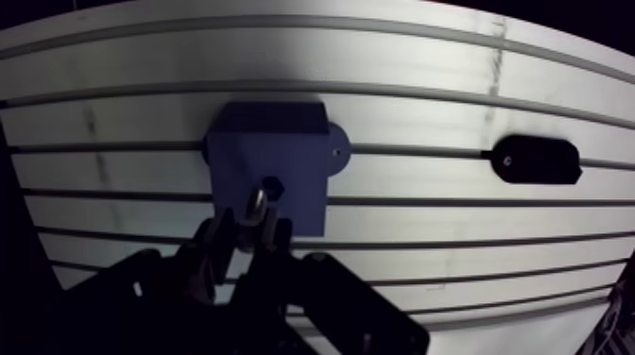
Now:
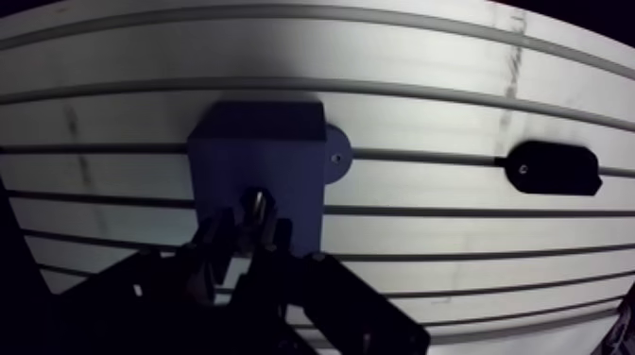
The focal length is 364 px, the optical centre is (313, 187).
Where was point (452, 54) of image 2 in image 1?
[438, 57]
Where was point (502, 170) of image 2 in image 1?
[488, 162]
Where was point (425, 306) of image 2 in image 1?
[421, 293]
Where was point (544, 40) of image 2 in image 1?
[523, 42]
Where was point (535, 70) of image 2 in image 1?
[516, 70]
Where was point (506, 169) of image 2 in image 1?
[491, 161]
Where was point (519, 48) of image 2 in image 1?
[500, 51]
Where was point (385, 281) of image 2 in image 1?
[382, 269]
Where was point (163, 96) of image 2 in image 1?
[179, 98]
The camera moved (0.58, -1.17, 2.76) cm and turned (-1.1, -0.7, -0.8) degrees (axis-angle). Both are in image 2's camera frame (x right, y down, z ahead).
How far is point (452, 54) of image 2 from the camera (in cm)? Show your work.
Match in image 1: (438, 57)
Lens distortion: too large to triangulate
Depth by eye ≈ 22.6 cm
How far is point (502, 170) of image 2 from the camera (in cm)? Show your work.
Match in image 1: (488, 162)
Lens distortion: too large to triangulate
Depth by eye ≈ 27.1 cm
